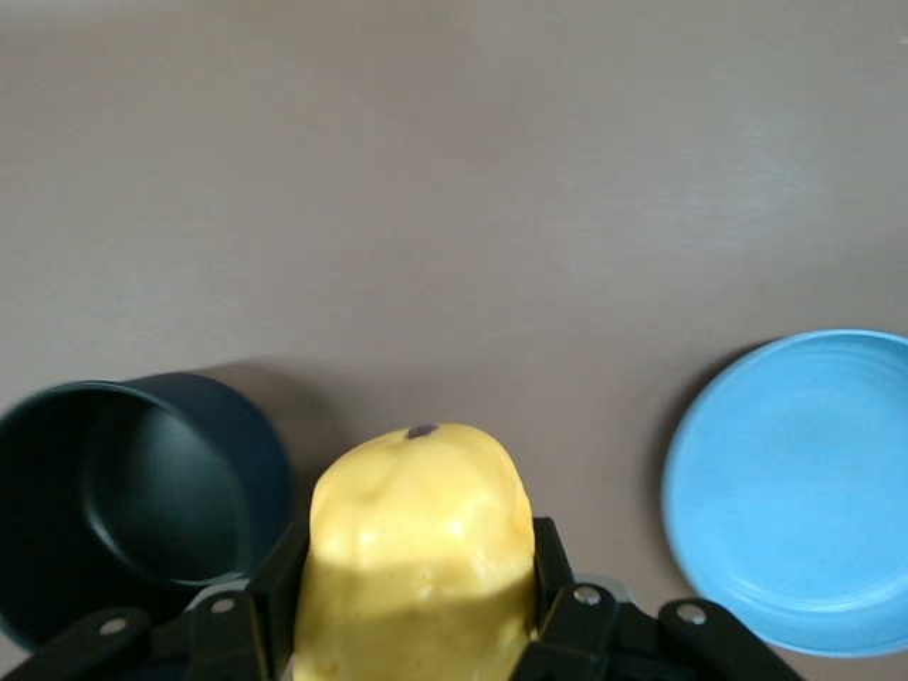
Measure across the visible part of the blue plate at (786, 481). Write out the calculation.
True span ≈ 18.9 cm
Edges: (785, 339), (785, 646)
Span in pixels = 646 − 339 = 307 px
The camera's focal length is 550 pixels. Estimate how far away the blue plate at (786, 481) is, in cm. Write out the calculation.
Distance = focal length × true span / span in pixels = 550 × 18.9 / 307 = 33.9 cm
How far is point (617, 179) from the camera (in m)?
0.346
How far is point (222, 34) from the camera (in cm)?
36.3
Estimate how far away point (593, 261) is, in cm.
35.1
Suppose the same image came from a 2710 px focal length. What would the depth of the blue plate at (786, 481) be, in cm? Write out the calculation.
Distance = focal length × true span / span in pixels = 2710 × 18.9 / 307 = 166.8 cm
